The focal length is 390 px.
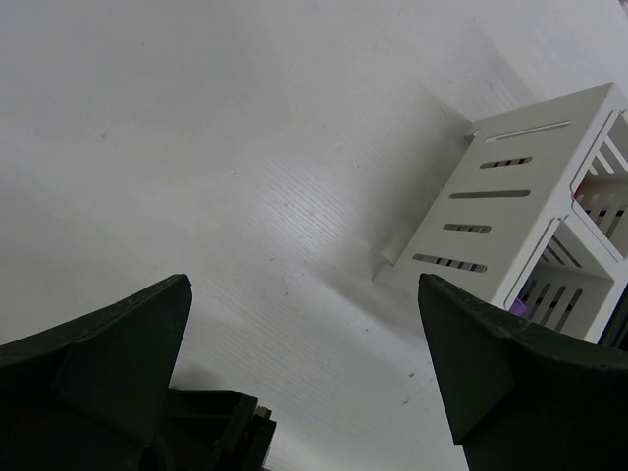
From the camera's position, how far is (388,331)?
35.7cm

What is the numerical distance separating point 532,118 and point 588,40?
22.5 centimetres

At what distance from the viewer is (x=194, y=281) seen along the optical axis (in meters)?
0.292

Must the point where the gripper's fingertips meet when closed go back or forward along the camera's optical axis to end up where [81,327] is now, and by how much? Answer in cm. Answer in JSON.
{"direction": "back", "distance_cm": 5.7}

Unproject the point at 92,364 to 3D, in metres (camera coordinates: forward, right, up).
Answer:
(0.087, -0.051, -0.028)

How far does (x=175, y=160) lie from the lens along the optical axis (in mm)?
281

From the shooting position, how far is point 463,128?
0.373m

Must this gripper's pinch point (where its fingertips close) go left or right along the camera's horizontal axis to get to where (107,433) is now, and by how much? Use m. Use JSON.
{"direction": "left", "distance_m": 0.045}

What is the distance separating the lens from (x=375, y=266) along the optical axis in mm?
347

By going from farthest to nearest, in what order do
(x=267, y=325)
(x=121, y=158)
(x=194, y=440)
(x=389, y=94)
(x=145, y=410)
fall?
(x=389, y=94)
(x=267, y=325)
(x=121, y=158)
(x=194, y=440)
(x=145, y=410)

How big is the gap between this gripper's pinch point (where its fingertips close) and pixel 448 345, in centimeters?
5.9

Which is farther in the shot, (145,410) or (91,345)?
(145,410)

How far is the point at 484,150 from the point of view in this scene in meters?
0.330

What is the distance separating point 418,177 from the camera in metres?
0.358

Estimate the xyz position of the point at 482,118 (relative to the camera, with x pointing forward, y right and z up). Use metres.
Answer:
(0.380, 0.165, 0.122)

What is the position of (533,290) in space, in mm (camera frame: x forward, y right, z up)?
(318, 181, -42)

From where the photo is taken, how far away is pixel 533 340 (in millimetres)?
80

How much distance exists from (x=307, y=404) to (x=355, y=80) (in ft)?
0.927

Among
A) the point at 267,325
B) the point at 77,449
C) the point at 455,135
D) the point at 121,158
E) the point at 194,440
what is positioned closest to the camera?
the point at 77,449

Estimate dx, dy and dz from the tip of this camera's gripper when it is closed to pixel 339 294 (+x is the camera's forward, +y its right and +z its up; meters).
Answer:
(0.187, 0.025, -0.031)

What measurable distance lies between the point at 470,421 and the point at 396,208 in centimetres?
26.4

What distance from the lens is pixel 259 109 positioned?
300 millimetres

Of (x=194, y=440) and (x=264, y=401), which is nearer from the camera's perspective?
(x=194, y=440)

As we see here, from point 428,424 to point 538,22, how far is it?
0.431m

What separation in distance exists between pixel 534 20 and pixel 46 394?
50.2cm

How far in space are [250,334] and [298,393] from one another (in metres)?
0.070

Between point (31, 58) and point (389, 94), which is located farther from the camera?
point (389, 94)
